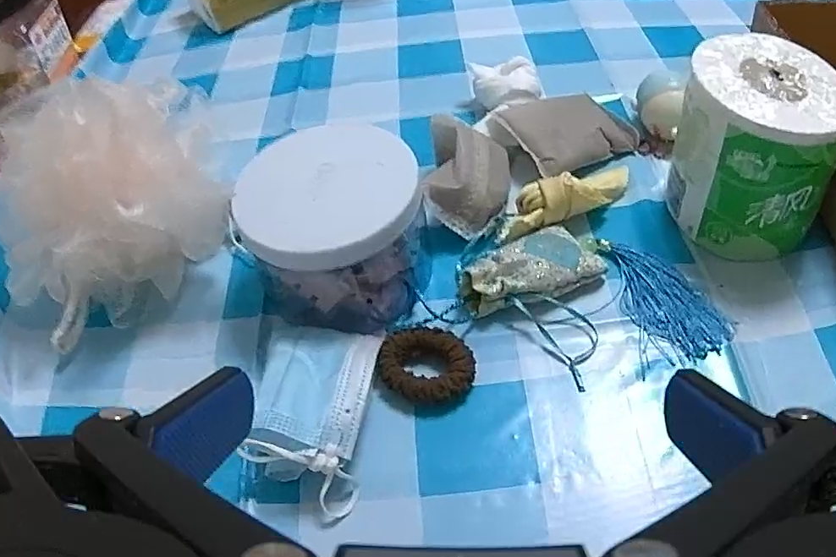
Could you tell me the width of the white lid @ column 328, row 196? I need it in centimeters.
approx. 9.3 centimeters

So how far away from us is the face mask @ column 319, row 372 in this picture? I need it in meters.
approx. 0.272 meters

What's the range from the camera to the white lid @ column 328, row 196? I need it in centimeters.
approx. 29.6 centimeters

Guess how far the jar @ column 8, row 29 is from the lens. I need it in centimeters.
approx. 40.1 centimeters

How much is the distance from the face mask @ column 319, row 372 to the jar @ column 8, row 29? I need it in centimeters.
approx. 40.3 centimeters

